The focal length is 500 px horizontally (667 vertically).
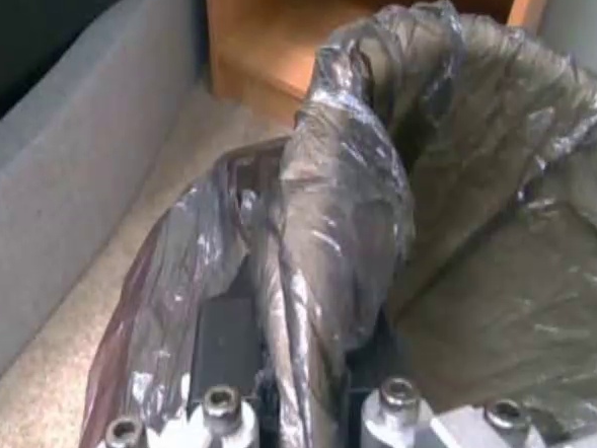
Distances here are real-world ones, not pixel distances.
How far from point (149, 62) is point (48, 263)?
0.226m

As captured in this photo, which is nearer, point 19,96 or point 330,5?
point 19,96

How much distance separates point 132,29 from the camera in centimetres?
58.0

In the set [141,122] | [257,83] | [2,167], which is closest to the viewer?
[2,167]

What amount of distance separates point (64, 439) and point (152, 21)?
383mm

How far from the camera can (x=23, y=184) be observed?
1.593ft

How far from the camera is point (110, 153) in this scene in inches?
23.47

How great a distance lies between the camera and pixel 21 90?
1.585ft

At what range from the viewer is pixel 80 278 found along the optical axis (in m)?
0.603

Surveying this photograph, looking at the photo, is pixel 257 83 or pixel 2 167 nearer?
pixel 2 167

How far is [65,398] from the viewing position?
522 mm

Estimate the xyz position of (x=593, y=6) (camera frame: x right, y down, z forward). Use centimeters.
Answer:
(42.6, -23.6, 79.6)

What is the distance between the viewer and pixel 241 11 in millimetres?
793

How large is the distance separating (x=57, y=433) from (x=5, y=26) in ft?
1.023

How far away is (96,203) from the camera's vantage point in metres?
0.594

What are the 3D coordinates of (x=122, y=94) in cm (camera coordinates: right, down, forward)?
(-21.3, -11.7, 59.3)

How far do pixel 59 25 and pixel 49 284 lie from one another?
8.60 inches
